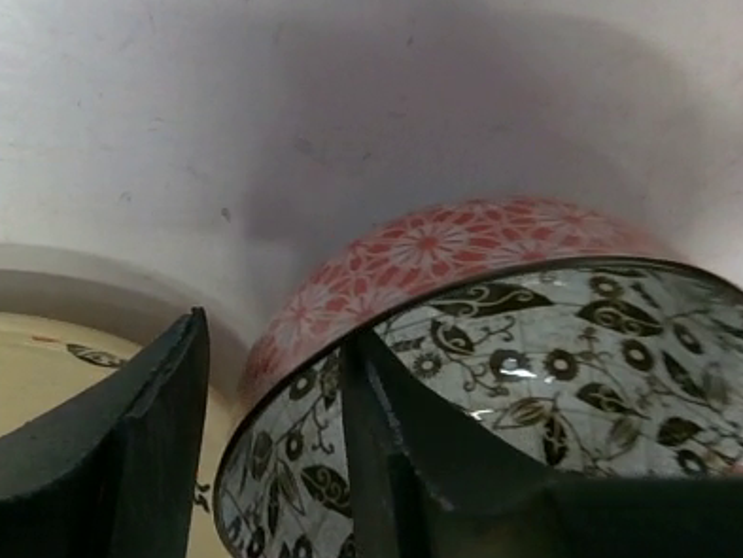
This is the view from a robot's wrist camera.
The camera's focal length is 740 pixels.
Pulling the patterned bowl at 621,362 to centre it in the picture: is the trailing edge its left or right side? Right.
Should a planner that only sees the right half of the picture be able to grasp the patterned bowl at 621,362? Yes.
